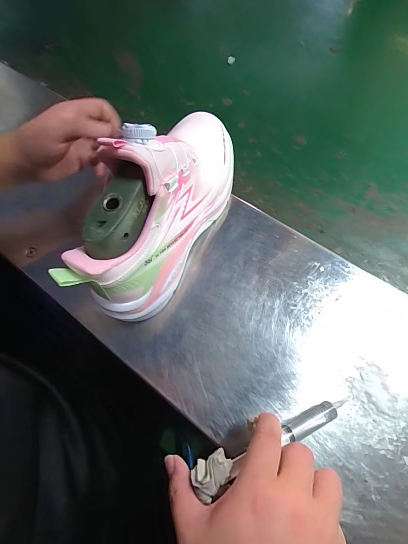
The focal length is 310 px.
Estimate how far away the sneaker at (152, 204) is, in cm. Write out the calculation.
Opposite edges: (198, 111), (120, 320)
Actual size parallel to the image plane ≈ 22.5 cm
Size in pixels = √((198 - 120)² + (320 - 111)²) = 223 px
Distance = focal length × actual size / size in pixels = 310 × 22.5 / 223 = 31.3 cm
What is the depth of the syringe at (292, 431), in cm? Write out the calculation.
Opposite edges: (198, 499), (346, 399)
Actual size parallel to the image plane ≈ 14.5 cm
Size in pixels = √((346 - 198)² + (499 - 399)²) = 179 px
Distance = focal length × actual size / size in pixels = 310 × 14.5 / 179 = 25.1 cm
